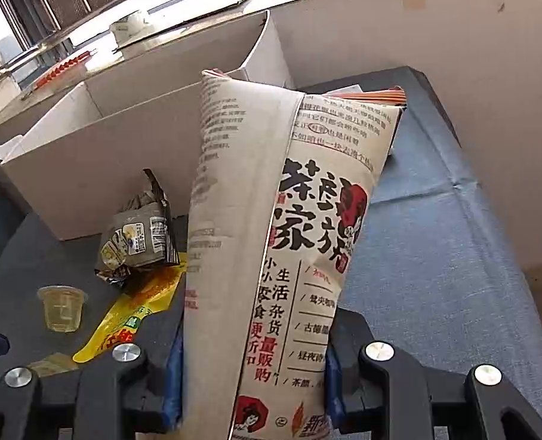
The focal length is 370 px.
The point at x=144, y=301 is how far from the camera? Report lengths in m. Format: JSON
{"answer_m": 0.244}

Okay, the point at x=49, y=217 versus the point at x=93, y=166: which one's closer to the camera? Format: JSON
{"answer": "point at x=93, y=166"}

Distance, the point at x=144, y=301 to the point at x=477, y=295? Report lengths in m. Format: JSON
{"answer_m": 0.219}

